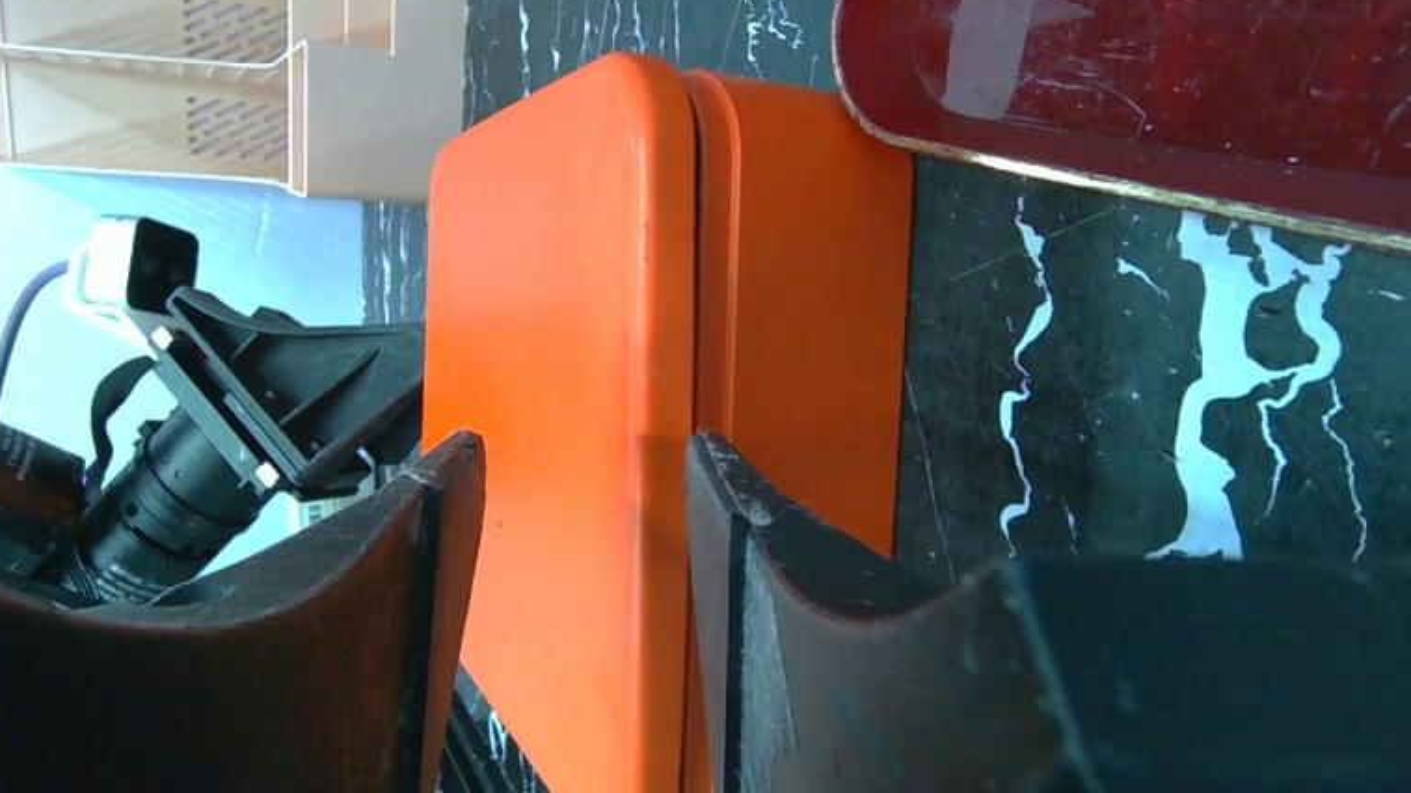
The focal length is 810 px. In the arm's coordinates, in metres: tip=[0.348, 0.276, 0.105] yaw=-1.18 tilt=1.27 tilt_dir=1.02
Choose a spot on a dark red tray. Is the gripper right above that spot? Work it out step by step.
Dark red tray: pixel (1173, 49)
Spot straight below the gripper: (888, 430)
Gap right in the image ≈ 0.058 m
Gap up in the image ≈ 0.071 m
Image right, in the arm's axes = (cos(yaw), sin(yaw)) = (cos(-1.18), sin(-1.18)) = (0.381, -0.925)
Image up, in the arm's axes = (-sin(yaw), cos(yaw)) = (0.925, 0.381)
Move = gap right × image right + gap up × image up = 0.058 × (0.381, -0.925) + 0.071 × (0.925, 0.381) = (0.088, -0.027) m
Target = tip + move = (0.348, 0.276) + (0.088, -0.027) = (0.436, 0.249) m
Distance to move = √(0.088² + (-0.027)²) = 0.092 m
Lined up (within 0.02 m)? 0.092 ≥ 0.02, so no
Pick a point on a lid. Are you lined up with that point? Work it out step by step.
Lid: pixel (559, 272)
Spot straight below the gripper: (888, 430)
Gap right in the image ≈ -0.047 m
Gap up in the image ≈ 0.039 m
Image right, in the arm's axes = (cos(yaw), sin(yaw)) = (cos(-1.18), sin(-1.18)) = (0.381, -0.925)
Image up, in the arm's axes = (-sin(yaw), cos(yaw)) = (0.925, 0.381)
Move = gap right × image right + gap up × image up = -0.047 × (0.381, -0.925) + 0.039 × (0.925, 0.381) = (0.018, 0.058) m
Target = tip + move = (0.348, 0.276) + (0.018, 0.058) = (0.366, 0.334) m
Distance to move = √(0.018² + 0.058²) = 0.061 m
Lined up (within 0.02 m)? 0.061 ≥ 0.02, so no
